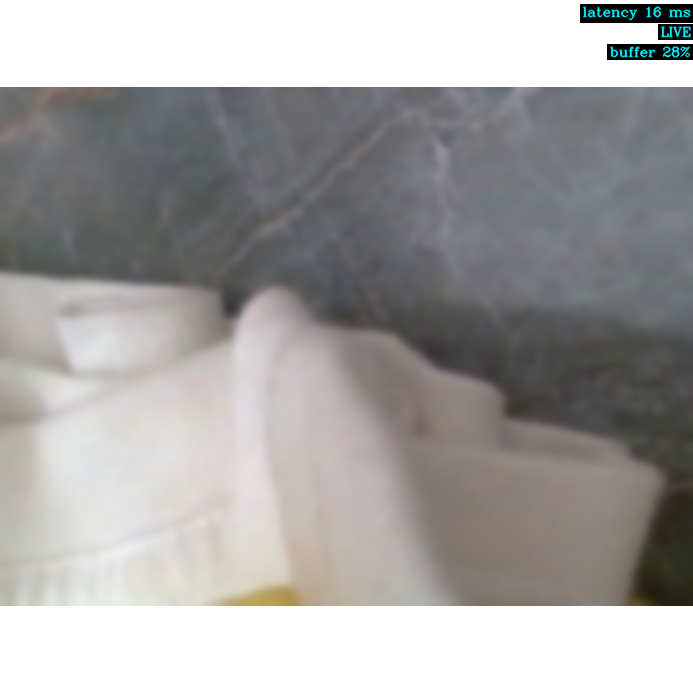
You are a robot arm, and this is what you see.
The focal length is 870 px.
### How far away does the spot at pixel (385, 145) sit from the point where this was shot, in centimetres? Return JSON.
{"answer_cm": 10.6}

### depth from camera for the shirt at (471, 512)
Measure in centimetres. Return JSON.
{"answer_cm": 7.3}

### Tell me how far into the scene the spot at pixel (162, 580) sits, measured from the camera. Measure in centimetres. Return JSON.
{"answer_cm": 11.1}

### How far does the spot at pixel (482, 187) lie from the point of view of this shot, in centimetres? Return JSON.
{"answer_cm": 9.7}

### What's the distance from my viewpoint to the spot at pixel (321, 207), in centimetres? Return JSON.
{"answer_cm": 11.4}

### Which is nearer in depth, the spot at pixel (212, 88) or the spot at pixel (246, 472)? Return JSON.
{"answer": "spot at pixel (246, 472)"}

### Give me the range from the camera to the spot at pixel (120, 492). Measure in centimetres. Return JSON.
{"answer_cm": 11.4}

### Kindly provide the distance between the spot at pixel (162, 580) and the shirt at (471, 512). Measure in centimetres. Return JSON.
{"answer_cm": 5.2}

